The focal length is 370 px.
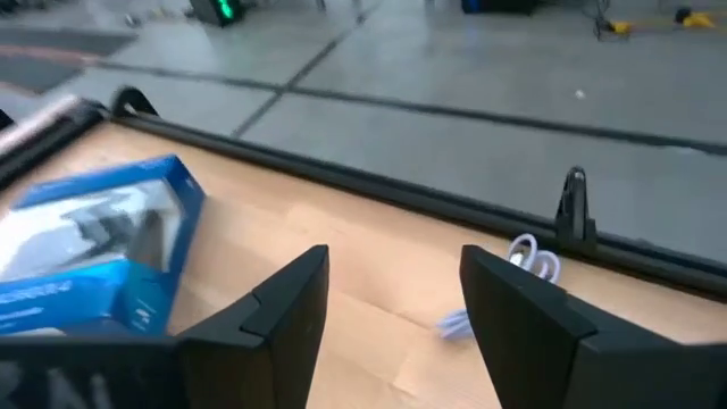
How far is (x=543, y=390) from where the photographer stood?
6.6 centimetres

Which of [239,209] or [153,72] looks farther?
[153,72]

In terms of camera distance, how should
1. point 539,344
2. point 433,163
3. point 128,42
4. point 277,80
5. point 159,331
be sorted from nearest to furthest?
point 539,344 → point 159,331 → point 433,163 → point 277,80 → point 128,42

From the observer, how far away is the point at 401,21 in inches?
115.65

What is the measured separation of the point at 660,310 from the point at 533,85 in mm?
2104

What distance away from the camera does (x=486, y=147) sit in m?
1.771

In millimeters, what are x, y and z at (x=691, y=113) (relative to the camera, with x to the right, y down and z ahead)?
(1539, -433, 1704)

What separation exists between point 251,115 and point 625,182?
6.672 ft

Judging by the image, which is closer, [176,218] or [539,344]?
[539,344]

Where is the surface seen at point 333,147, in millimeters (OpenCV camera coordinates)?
(-162, -310, 1962)

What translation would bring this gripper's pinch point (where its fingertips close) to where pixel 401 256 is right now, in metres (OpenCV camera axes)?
(0.023, 0.026, 0.213)

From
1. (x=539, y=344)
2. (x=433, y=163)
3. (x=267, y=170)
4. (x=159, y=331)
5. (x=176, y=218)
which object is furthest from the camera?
(x=433, y=163)

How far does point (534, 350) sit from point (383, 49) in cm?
283.4

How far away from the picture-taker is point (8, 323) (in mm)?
274

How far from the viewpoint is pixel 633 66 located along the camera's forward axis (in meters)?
2.029

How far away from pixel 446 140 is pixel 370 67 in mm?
965

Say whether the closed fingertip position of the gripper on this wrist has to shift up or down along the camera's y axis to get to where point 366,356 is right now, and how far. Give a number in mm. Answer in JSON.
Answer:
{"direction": "down", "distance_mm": 93}

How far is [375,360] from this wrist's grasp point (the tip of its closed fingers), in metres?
0.183

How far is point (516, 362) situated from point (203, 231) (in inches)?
14.69

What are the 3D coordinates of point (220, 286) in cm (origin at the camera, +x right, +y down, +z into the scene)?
(-13.1, 7.5, 33.6)

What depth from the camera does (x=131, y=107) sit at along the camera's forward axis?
0.613 meters

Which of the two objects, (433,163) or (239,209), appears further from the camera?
(433,163)

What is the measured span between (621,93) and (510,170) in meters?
0.844

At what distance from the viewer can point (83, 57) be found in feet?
11.674

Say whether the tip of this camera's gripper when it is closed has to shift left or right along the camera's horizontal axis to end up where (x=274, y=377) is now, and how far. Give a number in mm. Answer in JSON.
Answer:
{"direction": "left", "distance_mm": 26}

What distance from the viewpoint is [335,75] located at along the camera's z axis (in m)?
2.503

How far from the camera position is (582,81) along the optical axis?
2.013 meters
